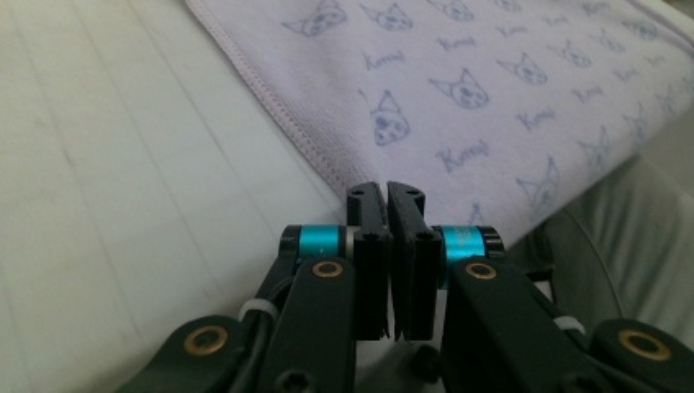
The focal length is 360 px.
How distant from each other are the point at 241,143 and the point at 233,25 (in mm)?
70

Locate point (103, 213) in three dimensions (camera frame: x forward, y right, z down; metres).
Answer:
(0.100, -0.069, 0.005)

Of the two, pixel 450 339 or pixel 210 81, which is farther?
pixel 210 81

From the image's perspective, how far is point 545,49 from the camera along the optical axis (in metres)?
0.203

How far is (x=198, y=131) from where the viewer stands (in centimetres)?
10.8

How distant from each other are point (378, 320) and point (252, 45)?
0.375 ft

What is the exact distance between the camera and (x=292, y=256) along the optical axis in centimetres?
7.9

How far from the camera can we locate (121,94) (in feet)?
0.400

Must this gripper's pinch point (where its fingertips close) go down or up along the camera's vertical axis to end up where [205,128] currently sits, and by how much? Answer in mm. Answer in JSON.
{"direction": "up", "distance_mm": 28}

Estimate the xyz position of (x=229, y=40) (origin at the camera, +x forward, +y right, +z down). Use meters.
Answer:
(0.136, -0.045, -0.060)

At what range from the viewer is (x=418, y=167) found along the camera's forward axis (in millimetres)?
120

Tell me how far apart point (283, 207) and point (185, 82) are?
0.064 meters

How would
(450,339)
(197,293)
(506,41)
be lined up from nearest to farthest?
(450,339) < (197,293) < (506,41)

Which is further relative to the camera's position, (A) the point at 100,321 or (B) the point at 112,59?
(B) the point at 112,59

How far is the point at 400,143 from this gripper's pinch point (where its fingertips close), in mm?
31

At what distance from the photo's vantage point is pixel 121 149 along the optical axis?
0.111m

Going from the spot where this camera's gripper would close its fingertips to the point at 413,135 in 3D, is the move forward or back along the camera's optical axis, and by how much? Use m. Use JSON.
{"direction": "forward", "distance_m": 0.018}

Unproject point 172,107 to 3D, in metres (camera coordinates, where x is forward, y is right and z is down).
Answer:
(0.126, -0.062, -0.032)

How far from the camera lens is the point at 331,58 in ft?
0.497

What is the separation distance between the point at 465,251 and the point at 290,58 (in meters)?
0.106

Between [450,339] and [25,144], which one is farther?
[25,144]

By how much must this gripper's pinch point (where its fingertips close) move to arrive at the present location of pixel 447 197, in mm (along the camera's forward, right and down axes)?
(2, 23, -7)

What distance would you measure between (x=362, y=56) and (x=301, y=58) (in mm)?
28

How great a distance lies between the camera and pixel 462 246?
0.079m

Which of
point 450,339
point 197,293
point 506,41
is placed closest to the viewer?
point 450,339

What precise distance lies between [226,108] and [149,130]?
3.0 centimetres

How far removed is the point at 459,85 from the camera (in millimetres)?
163
